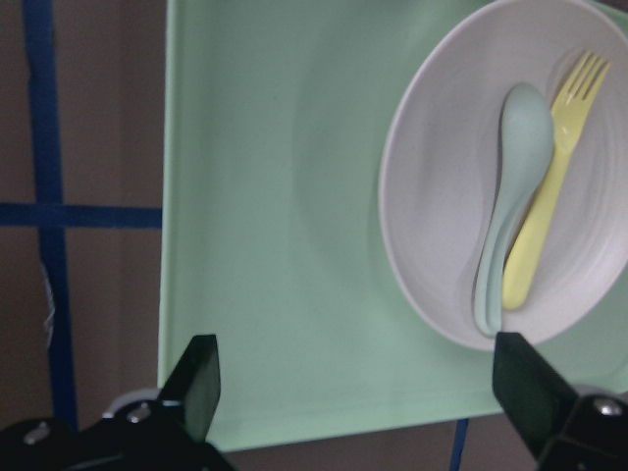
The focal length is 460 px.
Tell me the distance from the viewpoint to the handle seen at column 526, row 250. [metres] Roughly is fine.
0.28 m.
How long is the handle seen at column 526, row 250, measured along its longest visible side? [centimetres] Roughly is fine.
10 cm.
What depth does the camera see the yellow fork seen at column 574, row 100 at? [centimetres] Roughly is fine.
27 cm.
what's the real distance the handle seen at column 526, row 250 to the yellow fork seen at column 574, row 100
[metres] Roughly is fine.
0.09 m.
